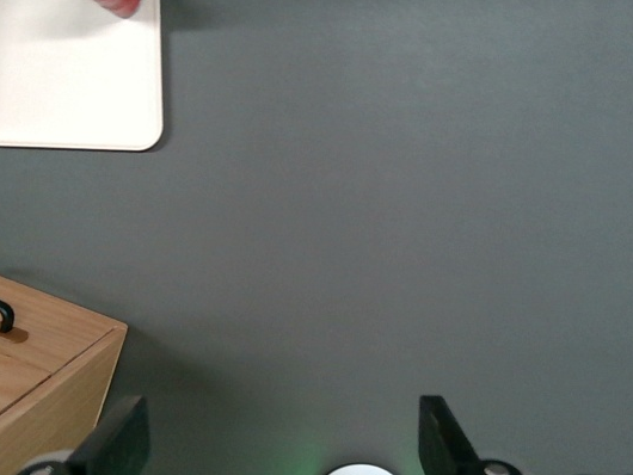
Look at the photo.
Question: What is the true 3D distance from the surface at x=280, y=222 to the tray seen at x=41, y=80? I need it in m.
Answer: Around 0.362 meters.

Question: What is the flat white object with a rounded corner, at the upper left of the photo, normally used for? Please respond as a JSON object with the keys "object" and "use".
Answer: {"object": "white tray", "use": "holding or carrying items"}

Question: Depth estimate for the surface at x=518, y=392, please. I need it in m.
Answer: Around 0.682 meters.

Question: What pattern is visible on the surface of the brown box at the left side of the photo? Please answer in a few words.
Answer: A natural wood grain

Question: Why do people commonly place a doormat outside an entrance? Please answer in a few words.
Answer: To wipe dirt off shoes

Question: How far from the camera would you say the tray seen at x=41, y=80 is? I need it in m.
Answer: Around 0.591 meters.

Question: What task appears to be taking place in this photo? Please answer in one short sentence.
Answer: A gripper appears to be moving over a grey surface with nothing visibly held between its fingers.

